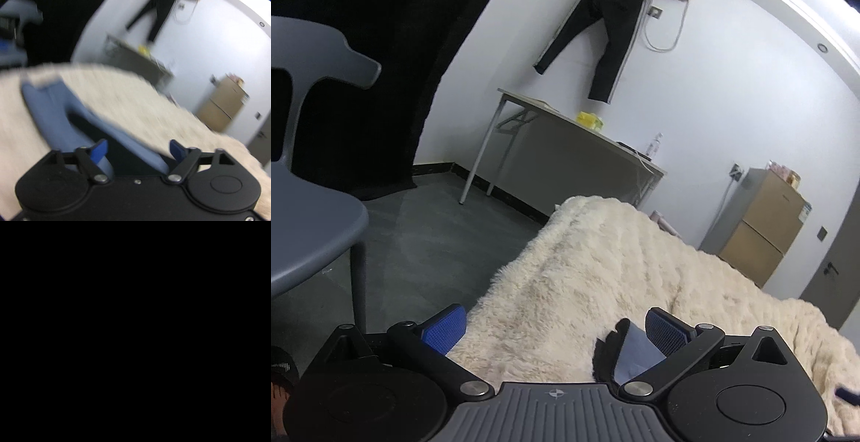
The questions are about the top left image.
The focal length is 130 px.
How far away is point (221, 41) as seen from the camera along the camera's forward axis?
126.2 centimetres

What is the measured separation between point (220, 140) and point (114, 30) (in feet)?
7.214

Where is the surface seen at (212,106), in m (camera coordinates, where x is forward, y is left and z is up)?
(1.165, -0.784, 0.081)

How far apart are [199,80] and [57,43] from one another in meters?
1.949

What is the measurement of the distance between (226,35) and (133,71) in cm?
156.7

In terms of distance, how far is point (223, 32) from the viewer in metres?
1.210

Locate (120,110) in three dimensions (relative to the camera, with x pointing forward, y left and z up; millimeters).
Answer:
(429, 62, 11)

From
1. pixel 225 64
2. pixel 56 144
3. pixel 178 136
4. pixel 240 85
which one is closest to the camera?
pixel 56 144

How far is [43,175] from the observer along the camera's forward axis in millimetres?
49

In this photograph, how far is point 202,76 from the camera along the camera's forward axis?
1.490 meters

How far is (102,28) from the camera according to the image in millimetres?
1720

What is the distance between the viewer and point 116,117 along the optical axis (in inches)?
15.40

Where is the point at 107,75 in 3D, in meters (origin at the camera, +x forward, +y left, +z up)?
(0.651, 0.168, 0.209)

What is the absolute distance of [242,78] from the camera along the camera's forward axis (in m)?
1.255

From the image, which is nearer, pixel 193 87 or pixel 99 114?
pixel 99 114

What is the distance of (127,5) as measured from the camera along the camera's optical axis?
5.354 ft

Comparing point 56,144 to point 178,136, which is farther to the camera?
point 178,136

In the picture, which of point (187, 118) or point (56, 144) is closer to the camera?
point (56, 144)

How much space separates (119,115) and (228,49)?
5.922 ft

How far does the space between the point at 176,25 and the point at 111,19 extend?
1095 millimetres

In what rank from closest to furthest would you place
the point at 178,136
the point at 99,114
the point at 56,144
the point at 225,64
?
1. the point at 56,144
2. the point at 99,114
3. the point at 178,136
4. the point at 225,64

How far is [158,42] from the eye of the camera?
1.607 m

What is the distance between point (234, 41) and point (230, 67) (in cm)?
43.2
